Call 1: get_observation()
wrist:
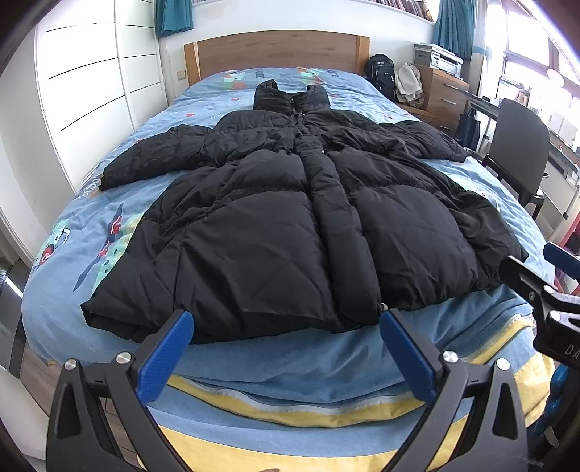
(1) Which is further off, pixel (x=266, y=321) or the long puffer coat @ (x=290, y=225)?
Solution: The long puffer coat @ (x=290, y=225)
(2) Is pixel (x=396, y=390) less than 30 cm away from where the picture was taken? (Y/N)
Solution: Y
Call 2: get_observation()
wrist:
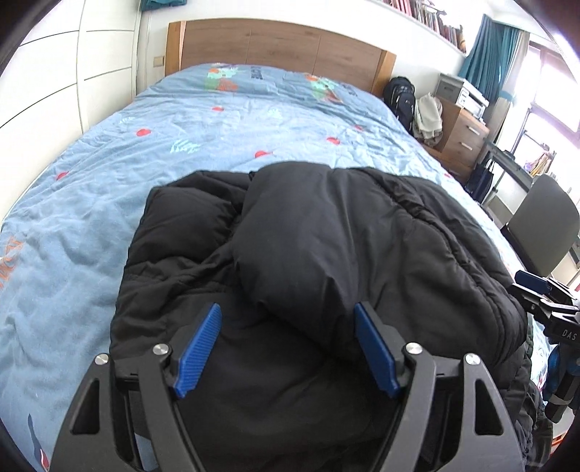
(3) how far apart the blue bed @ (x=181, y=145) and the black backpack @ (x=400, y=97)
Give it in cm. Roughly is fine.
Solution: 145 cm
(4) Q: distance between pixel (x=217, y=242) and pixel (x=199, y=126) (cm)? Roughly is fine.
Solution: 48 cm
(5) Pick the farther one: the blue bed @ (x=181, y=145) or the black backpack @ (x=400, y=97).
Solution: The black backpack
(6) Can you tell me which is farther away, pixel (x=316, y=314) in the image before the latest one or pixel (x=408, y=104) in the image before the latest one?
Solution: Pixel (x=408, y=104) in the image before the latest one
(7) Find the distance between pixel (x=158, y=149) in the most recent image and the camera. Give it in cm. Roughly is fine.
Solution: 39 cm
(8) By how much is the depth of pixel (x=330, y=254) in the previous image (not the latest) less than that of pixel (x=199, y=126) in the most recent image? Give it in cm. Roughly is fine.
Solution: 30 cm
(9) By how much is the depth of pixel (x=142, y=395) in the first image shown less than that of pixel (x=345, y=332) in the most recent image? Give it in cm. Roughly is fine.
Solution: 6 cm
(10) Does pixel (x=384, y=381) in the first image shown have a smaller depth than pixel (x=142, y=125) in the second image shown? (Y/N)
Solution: Y
